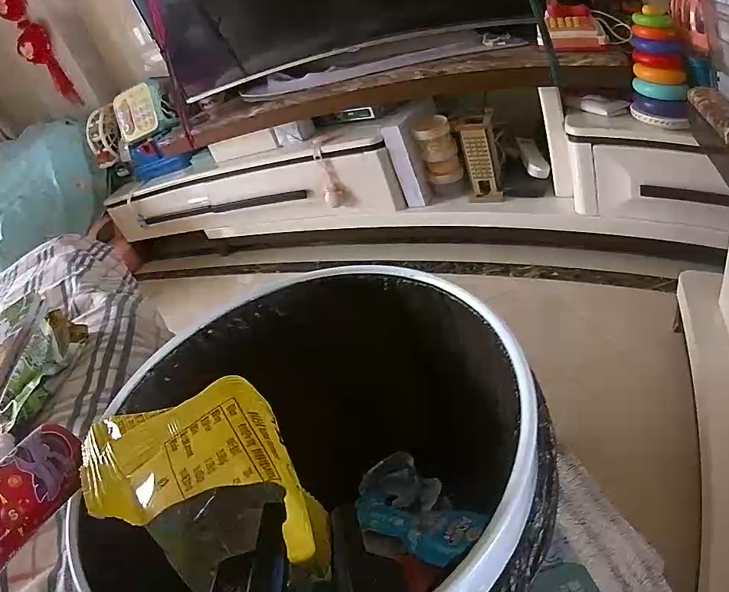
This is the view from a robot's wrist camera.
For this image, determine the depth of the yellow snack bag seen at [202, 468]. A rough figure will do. 0.10 m
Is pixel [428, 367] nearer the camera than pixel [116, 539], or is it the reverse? pixel [116, 539]
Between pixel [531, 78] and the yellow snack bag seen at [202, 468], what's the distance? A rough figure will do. 0.89 m
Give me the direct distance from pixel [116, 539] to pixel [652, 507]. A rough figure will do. 0.62 m
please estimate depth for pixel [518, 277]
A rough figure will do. 0.90 m
